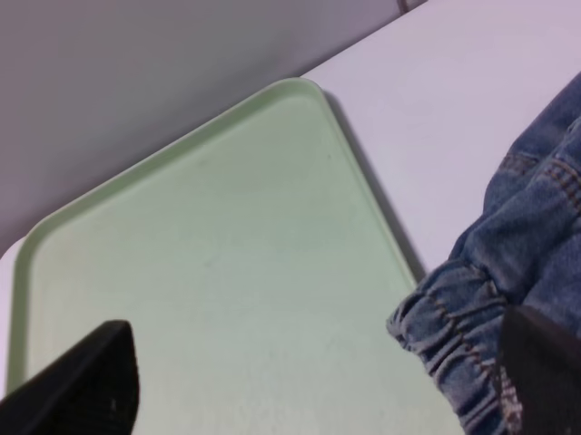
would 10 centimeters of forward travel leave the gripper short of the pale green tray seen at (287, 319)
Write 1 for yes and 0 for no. 1
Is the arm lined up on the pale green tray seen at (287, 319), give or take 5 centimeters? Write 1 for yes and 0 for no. 0
